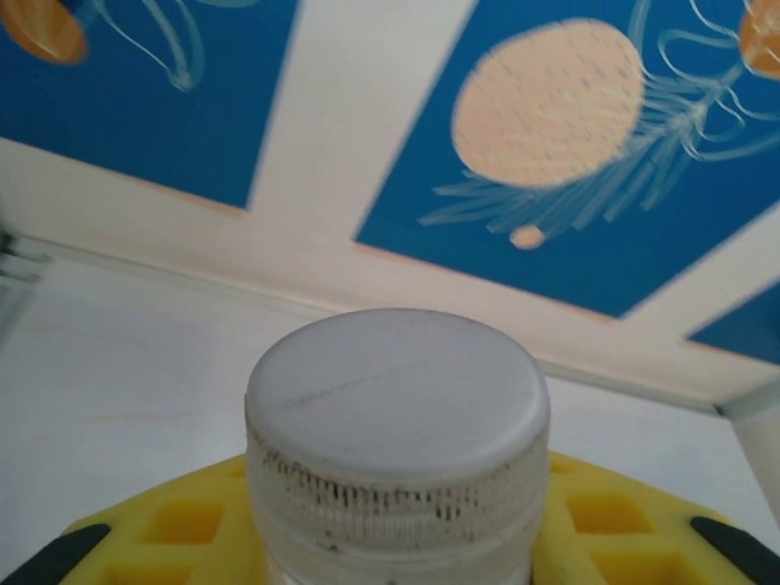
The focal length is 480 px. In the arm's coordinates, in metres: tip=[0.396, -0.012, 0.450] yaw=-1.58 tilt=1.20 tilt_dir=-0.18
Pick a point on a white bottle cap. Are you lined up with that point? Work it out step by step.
White bottle cap: pixel (399, 421)
Going straight down, the gripper lands at: (398, 470)
Gap right in the image ≈ -0.015 m
Gap up in the image ≈ -0.007 m (as if seen from straight overhead; perspective puts the point's pixel above the landing spot)
Image right, in the arm's axes = (cos(yaw), sin(yaw)) = (cos(-1.58), sin(-1.58)) = (-0.009, -1.000)
Image up, in the arm's axes = (-sin(yaw), cos(yaw)) = (1.000, -0.009)
Move = gap right × image right + gap up × image up = -0.015 × (-0.009, -1.000) + (-0.007) × (1.000, -0.009) = (-0.007, 0.015) m
New position = tip + move = (0.396, -0.012) + (-0.007, 0.015) = (0.389, 0.003) m
Distance to move = √((-0.007)² + 0.015²) = 0.017 m
Lined up (within 0.02 m)? 0.017 < 0.02, so yes
